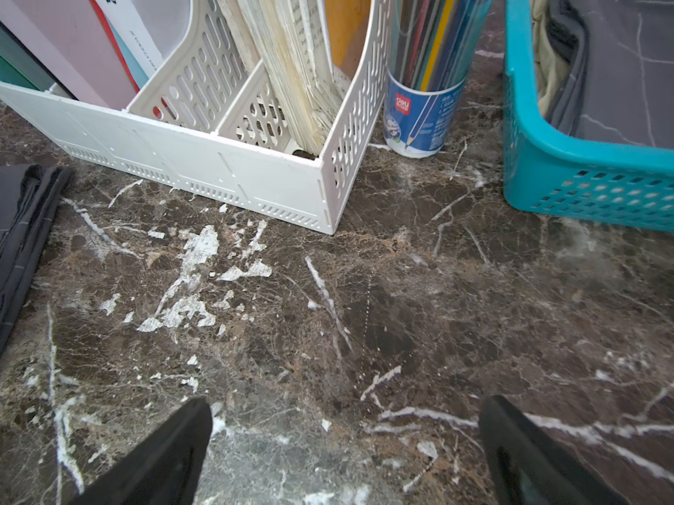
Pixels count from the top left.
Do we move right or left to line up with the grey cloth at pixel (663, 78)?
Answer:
Right.
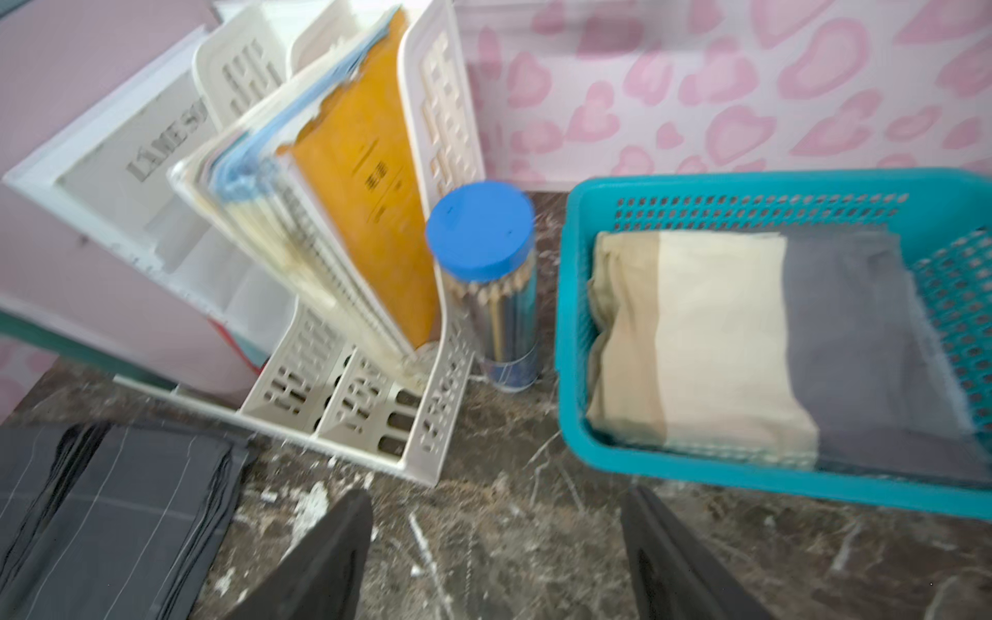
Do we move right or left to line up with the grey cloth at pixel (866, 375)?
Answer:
Right.
